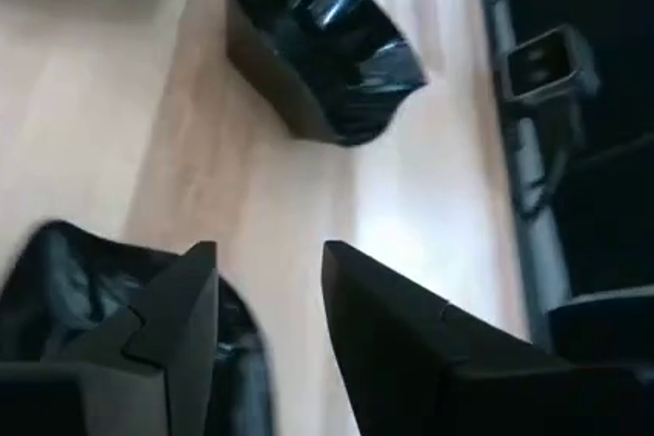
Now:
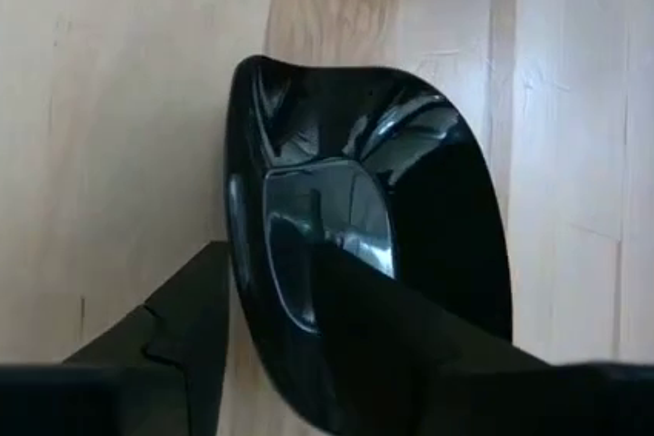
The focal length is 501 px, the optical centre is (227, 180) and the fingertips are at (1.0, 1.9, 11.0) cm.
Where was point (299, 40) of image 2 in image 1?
[155, 237]
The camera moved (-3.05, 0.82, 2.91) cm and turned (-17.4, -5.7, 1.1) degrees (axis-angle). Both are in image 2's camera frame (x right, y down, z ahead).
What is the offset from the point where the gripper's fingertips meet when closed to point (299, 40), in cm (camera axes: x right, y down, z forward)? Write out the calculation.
Same point in image 1: (155, 237)
Lens distortion: small
With the camera's turn undone = (155, 237) rotated by (17.4, 5.7, -1.1) degrees = (205, 84)
Disparity in x = 205 - 299 = -94 px
Pixels from centre = 205 - 227 = -22 px
Depth = (focal length · move right - pixels from centre · move ahead) / disparity = (501 · (-3.05) - (-22) · 2.91) / (-94) = (-1528.05 - (-64.02)) / (-94) = -1464.03 / (-94) = 15.6 cm
Right of the camera = (x - centre x) · depth / focal length = (299 - 227) · 15.6 / 501 = 2.2 cm
Down from the camera = (y - centre y) · depth / focal length = (40 - 180) · 15.6 / 501 = -4.4 cm
From the fingertips = (right, down, depth) - fingertips = (2.2, -4.4, 15.6) - (1.0, 1.9, 11.0) = (1.2, -6.3, 4.6) cm
Between the fingers? no
